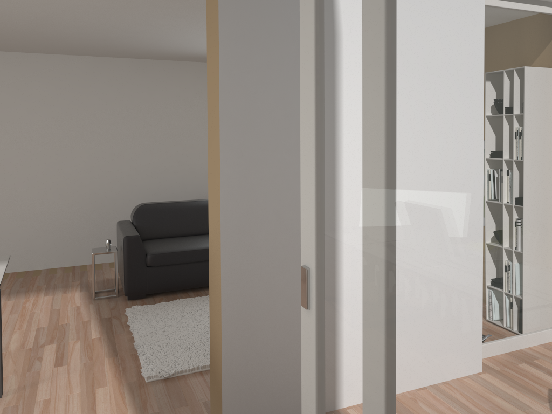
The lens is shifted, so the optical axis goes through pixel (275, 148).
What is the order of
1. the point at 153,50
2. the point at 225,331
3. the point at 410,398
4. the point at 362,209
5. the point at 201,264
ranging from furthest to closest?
1. the point at 153,50
2. the point at 201,264
3. the point at 225,331
4. the point at 362,209
5. the point at 410,398

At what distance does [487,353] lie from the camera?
103 centimetres

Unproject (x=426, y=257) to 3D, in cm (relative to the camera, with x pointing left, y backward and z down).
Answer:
(-38, -120, 28)

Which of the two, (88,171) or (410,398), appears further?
(88,171)

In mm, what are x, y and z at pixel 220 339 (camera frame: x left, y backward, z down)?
(296, -2538, 1022)

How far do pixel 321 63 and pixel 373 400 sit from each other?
1108 millimetres

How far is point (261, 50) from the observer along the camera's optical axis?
8.42 ft

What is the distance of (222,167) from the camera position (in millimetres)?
2502

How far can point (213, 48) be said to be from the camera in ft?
8.43

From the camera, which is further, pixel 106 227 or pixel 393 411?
pixel 106 227

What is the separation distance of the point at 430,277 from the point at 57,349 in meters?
3.41

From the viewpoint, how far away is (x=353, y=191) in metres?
1.52

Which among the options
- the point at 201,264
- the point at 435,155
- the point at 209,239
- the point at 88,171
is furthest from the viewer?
the point at 88,171

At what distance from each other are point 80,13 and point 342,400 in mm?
3493

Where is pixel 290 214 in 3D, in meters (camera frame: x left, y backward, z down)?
(-0.08, -2.66, 0.37)

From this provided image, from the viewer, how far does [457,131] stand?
1.10 metres

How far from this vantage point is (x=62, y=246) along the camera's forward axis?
588 centimetres

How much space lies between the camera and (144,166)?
6.23 metres

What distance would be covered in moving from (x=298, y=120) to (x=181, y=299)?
2.72 m

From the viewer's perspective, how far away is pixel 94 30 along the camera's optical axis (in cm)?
450

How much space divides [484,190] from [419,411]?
2.09 ft

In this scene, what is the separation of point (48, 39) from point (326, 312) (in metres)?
4.41

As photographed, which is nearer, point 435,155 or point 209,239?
point 435,155
